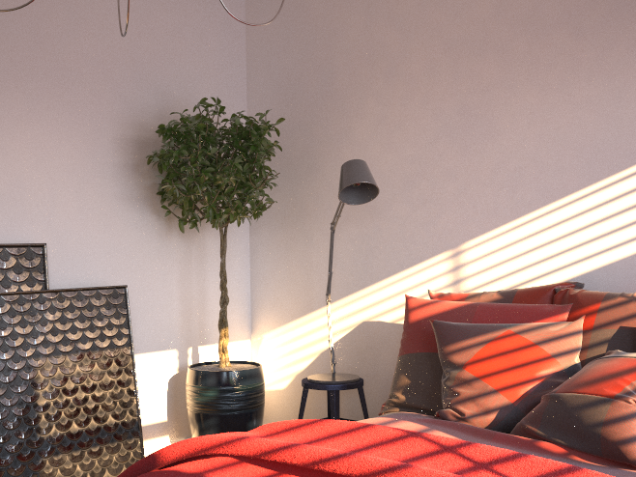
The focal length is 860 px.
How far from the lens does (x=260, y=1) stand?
5295mm

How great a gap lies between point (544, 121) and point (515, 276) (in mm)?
743

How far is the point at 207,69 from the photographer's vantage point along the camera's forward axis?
5.14 m

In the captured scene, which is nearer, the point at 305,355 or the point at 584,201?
the point at 584,201

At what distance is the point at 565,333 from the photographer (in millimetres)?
3428

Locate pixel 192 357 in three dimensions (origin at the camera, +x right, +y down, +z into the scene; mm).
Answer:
(-741, 707, 5013)

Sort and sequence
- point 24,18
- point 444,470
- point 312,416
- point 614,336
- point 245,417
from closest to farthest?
point 444,470 → point 614,336 → point 24,18 → point 245,417 → point 312,416

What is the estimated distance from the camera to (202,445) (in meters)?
2.63

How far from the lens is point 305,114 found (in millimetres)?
5057

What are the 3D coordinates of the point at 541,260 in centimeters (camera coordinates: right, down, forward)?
(105, 10, 408)

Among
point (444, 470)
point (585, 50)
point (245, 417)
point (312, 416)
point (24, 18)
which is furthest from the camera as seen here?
point (312, 416)

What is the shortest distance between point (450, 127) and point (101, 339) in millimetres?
2079

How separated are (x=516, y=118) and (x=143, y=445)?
8.19 feet

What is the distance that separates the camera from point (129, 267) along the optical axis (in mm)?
4679

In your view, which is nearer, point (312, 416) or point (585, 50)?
point (585, 50)

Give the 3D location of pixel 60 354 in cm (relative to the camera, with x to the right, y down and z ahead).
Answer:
(-126, 57, 412)

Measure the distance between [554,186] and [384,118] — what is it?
106 centimetres

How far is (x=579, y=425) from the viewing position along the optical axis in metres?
2.80

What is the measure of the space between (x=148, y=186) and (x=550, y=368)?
250 centimetres

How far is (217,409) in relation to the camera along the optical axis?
4.50 meters

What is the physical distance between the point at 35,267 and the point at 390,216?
1.87 metres

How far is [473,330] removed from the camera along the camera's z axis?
11.5ft

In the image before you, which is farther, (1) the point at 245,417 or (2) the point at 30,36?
(1) the point at 245,417
